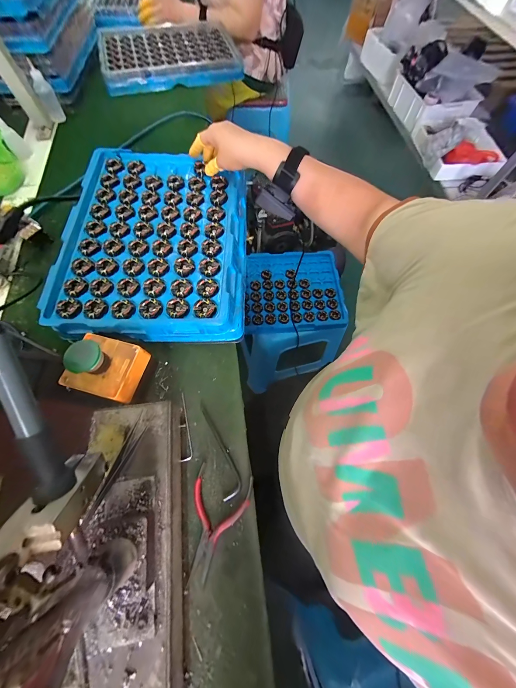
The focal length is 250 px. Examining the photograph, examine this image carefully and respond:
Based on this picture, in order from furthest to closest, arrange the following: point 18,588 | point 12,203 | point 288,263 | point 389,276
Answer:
point 288,263 → point 12,203 → point 389,276 → point 18,588

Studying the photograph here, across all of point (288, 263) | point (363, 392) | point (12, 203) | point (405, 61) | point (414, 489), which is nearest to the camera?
point (414, 489)

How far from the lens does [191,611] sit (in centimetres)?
27.5

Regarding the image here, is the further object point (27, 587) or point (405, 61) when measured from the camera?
point (405, 61)

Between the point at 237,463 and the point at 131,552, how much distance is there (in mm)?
141

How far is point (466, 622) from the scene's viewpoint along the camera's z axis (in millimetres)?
167

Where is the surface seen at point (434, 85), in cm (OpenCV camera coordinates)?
(89.4, -130.7, 123.8)

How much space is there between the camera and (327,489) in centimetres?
27.5

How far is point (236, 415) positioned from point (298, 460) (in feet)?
0.35

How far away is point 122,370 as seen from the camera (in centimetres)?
30.9

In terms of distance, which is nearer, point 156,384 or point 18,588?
point 18,588

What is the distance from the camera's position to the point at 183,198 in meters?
0.45

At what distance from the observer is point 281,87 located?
1.08m

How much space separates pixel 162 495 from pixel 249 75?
4.745 feet

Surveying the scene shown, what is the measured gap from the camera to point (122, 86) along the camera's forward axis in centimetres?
65.1

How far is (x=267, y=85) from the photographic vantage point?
3.437 feet

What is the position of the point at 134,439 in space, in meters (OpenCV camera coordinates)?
(-0.145, 0.112, 0.294)

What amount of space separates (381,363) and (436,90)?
1.81 meters

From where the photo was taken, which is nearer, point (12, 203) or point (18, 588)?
point (18, 588)

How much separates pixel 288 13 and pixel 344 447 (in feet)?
5.05

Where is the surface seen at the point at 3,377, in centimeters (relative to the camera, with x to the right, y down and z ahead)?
(-14.4, 1.9, 14.3)

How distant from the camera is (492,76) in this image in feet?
3.76

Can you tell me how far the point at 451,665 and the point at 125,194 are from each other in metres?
0.68
